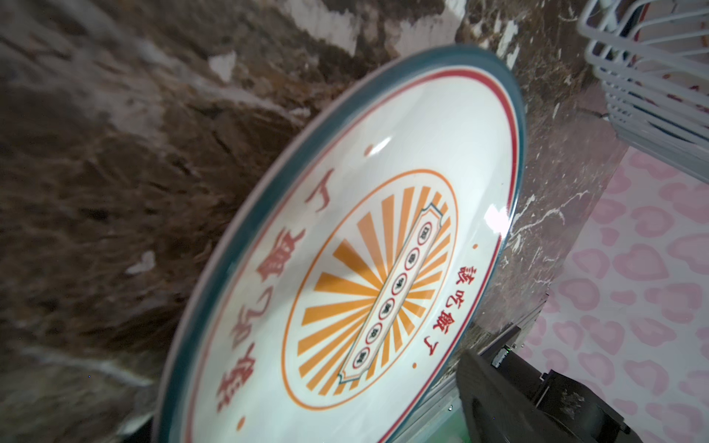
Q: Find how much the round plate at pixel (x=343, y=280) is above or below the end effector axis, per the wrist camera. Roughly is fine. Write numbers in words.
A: Two centimetres up.
